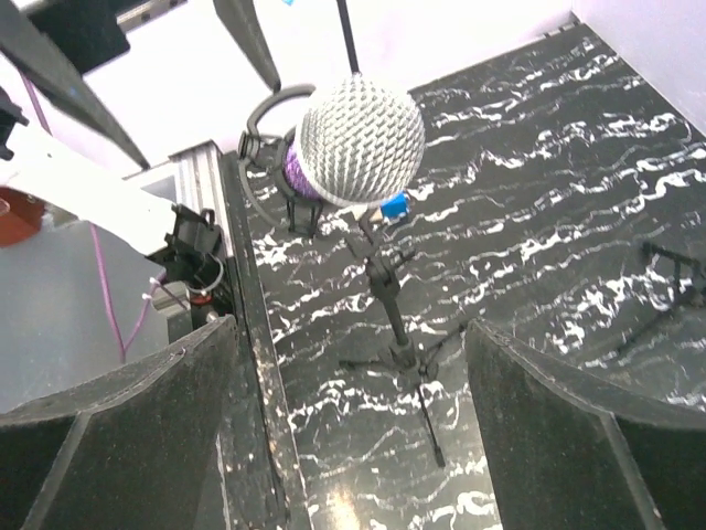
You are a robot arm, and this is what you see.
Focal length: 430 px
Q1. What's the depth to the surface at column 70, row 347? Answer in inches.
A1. ~27.6 in

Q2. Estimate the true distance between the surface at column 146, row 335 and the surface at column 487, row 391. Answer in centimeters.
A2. ~67.1 cm

